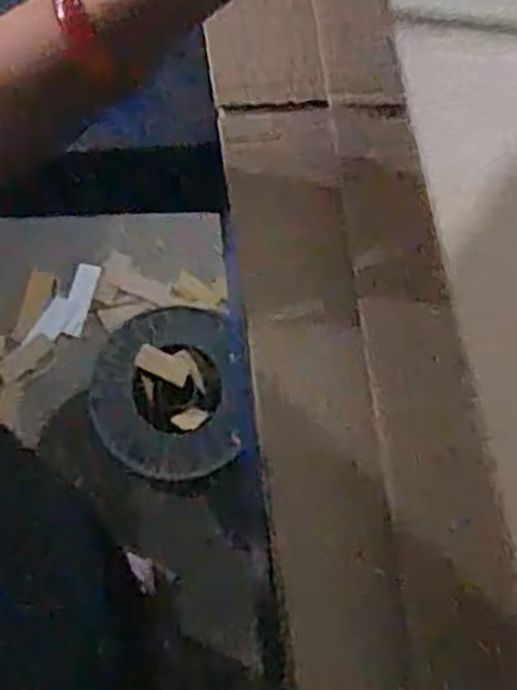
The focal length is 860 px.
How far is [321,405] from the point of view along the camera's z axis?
40.5 cm

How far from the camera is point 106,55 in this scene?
0.363 m

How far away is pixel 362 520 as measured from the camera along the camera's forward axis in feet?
1.325

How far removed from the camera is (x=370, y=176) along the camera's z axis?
0.418m

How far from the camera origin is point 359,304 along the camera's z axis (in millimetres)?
400

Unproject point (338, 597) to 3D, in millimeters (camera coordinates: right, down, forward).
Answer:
(34, 106, 404)

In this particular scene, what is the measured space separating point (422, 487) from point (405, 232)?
0.367ft

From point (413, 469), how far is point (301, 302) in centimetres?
8.7

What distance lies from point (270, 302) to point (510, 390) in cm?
11.1

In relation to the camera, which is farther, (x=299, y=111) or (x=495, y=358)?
(x=299, y=111)

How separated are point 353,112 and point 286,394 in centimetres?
14.9

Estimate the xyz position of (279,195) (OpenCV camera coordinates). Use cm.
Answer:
(1.0, -7.3, 41.7)

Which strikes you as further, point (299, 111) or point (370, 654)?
point (299, 111)

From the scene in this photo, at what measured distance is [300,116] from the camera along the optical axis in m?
0.438

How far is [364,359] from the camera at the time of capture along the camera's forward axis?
401 millimetres

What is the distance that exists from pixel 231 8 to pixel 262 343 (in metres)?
0.163

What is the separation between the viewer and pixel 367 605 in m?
0.402

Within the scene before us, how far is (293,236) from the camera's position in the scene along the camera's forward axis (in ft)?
1.339

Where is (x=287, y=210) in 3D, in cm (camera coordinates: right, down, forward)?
(1.4, -6.5, 41.4)

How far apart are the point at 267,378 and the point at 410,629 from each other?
0.388ft
